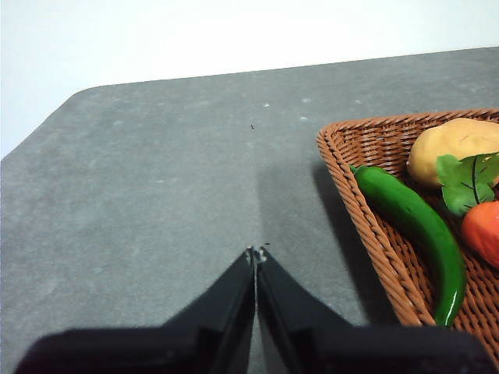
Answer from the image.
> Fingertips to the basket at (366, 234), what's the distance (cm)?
11.5 cm.
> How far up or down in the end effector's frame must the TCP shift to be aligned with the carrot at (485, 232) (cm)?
4.1 cm down.
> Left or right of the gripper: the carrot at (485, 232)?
Right.
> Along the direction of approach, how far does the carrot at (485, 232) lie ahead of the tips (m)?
0.099 m.
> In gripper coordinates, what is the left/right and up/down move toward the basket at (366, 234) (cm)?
7.0 cm right, 3.5 cm down.
